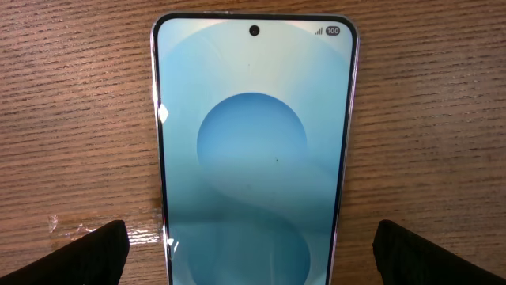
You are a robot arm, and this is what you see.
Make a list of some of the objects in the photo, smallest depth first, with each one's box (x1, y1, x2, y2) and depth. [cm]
- smartphone: [151, 12, 359, 285]; 9.4 cm
- clear tape strip: [48, 208, 163, 251]; 11.2 cm

